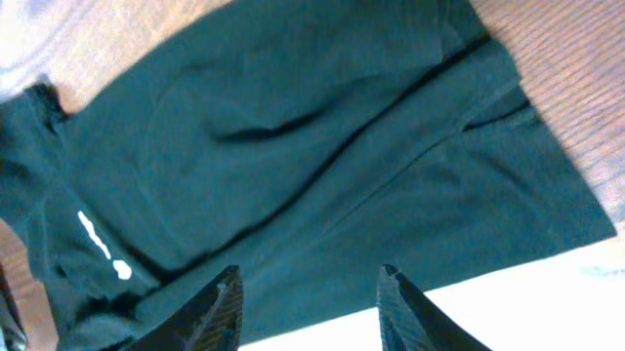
Q: How long is a straight line from the fingertips to the dark fabric @ (317, 145) (inches)? Use a full sentence.
A: The gap from the gripper tips to the dark fabric @ (317, 145) is around 7 inches.
